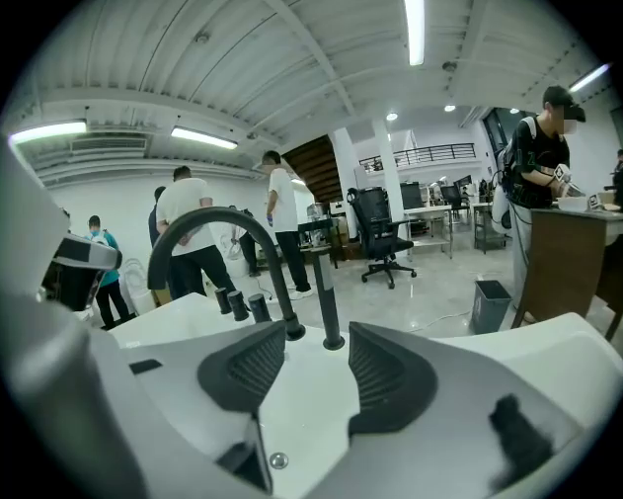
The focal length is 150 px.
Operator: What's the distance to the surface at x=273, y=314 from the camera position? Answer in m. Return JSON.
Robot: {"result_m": 1.48}
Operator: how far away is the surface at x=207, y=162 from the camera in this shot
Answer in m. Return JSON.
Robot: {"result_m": 3.04}
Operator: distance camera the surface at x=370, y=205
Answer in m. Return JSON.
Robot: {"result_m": 2.75}
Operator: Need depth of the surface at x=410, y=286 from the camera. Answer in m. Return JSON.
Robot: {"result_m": 1.45}
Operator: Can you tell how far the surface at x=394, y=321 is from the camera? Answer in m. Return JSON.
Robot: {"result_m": 1.04}
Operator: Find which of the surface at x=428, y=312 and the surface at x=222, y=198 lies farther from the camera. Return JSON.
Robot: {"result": "surface at x=222, y=198"}
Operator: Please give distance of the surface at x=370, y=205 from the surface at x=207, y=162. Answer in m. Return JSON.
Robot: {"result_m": 4.03}
